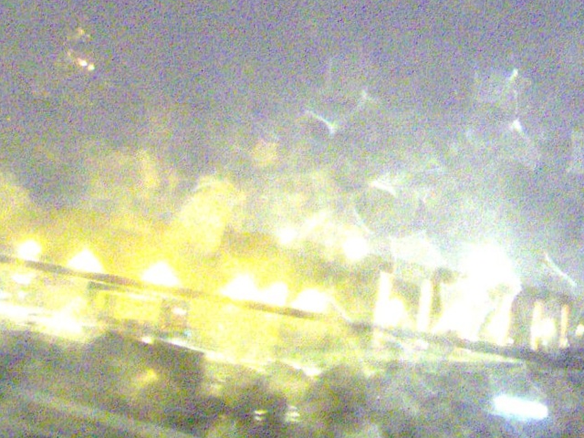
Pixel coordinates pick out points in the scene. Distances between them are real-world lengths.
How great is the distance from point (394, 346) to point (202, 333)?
65.6 inches

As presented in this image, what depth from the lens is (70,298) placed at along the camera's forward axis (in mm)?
7312

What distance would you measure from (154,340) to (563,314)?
385cm

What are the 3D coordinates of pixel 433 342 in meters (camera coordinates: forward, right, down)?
(5.53, 0.89, 0.74)

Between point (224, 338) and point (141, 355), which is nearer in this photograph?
point (224, 338)

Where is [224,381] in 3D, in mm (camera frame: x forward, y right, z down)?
(6383, -467, 1108)

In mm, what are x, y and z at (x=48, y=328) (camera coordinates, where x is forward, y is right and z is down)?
(7497, -1962, 860)

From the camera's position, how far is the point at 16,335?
769 centimetres

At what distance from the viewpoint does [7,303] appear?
25.5ft

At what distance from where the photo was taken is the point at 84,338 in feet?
23.4

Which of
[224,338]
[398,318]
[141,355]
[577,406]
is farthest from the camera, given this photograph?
[141,355]

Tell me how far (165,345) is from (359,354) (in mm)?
1672

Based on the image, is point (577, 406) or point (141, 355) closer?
point (577, 406)

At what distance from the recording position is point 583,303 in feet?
12.3

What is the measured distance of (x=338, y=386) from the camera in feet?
19.1

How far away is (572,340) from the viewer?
12.3ft

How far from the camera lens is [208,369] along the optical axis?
21.3 feet

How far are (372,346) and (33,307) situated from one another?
328cm

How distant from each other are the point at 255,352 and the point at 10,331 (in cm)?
256

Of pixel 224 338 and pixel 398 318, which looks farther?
pixel 224 338

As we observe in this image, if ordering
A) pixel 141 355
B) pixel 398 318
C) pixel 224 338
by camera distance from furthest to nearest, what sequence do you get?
1. pixel 141 355
2. pixel 224 338
3. pixel 398 318

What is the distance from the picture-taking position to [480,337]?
5.42 m

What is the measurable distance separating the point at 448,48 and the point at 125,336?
5538mm
